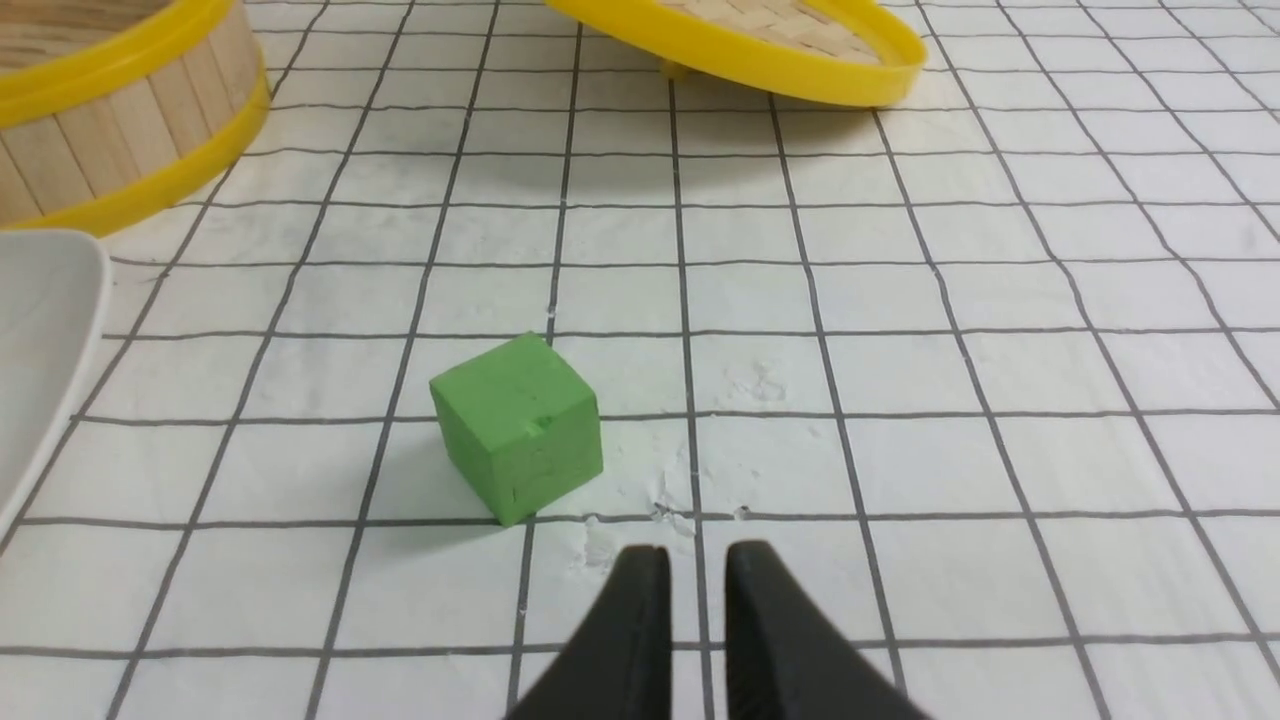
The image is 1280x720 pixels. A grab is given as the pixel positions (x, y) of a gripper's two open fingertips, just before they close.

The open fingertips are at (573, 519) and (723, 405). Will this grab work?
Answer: No

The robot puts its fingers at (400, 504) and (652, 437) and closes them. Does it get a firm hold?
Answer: Yes

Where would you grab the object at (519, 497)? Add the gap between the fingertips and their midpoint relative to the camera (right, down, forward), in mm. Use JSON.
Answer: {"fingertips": [[434, 513], [600, 401]], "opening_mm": 62, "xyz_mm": [-40, 23, 266]}

